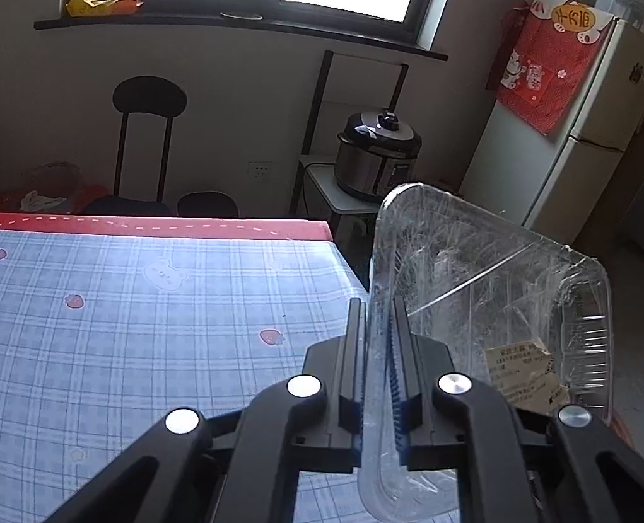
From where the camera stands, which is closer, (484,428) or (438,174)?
(484,428)

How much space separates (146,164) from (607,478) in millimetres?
1479

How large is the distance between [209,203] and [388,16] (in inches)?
42.38

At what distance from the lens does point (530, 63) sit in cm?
126.0

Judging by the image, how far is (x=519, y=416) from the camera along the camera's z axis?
0.238ft

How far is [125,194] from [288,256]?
40.88 inches

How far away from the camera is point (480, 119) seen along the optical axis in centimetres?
170.2

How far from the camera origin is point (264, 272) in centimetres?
56.2

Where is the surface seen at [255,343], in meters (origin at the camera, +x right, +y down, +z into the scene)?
(-0.083, 0.101, 0.469)

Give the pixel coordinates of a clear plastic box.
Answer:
[500, 310]

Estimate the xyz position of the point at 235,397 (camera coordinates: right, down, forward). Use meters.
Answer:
(-0.098, 0.152, 0.407)

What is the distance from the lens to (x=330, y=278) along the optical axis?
22.67 inches

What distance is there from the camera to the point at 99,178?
1.264m

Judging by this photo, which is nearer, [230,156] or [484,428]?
[484,428]

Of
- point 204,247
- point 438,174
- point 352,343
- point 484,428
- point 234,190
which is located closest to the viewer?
point 484,428

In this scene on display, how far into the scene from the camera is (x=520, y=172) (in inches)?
56.12

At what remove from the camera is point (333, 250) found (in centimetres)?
62.6

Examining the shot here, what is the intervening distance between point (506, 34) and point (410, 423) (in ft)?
5.739
